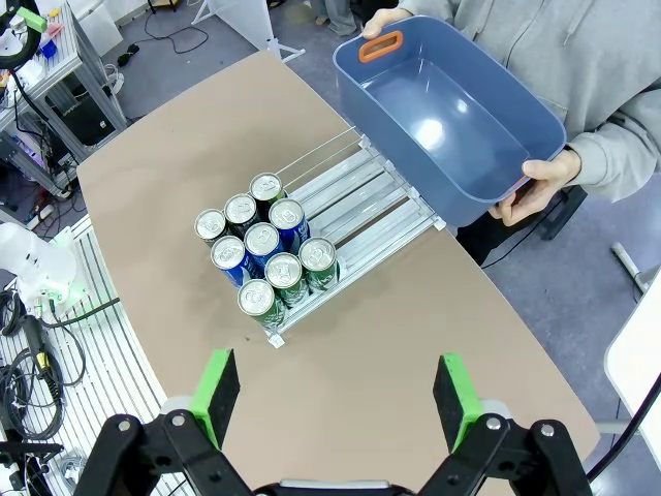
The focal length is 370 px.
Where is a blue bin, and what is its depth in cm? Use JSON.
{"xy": [458, 124], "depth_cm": 49.6}
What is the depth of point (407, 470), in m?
0.530
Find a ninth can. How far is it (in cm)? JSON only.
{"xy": [285, 214], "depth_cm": 54.2}
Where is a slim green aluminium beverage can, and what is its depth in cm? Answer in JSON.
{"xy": [317, 255], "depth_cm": 51.7}
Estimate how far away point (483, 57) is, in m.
0.429
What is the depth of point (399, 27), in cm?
46.6
